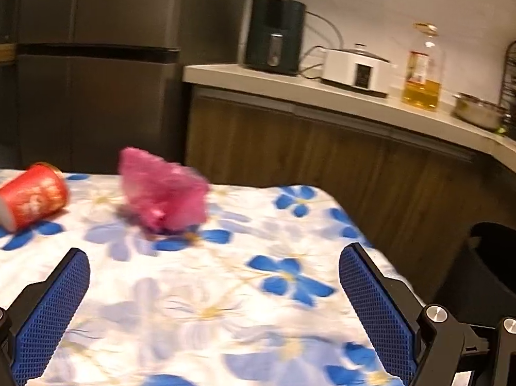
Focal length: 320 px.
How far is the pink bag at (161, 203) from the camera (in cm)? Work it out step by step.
Actual span: about 8.2 cm
Endpoints: (159, 232), (165, 161)
Apparent span = sqrt((165 - 159)^2 + (232 - 161)^2) = 71 px
Depth = focal length * actual span / apparent span = 320 * 8.2 / 71 = 37.0 cm
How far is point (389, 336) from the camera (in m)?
0.068
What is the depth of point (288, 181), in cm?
93.8
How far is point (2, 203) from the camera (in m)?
0.292
